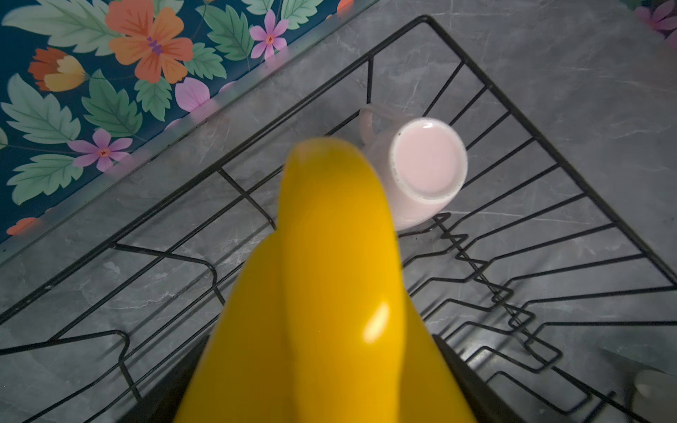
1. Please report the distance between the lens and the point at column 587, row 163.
It's 11.5 inches away.
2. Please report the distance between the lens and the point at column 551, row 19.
It's 13.0 inches away.
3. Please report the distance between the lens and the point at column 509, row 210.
It's 11.1 inches away.
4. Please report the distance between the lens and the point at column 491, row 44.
It's 12.7 inches away.
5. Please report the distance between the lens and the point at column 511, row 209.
It's 11.1 inches away.
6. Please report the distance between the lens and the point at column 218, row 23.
It's 10.3 inches away.
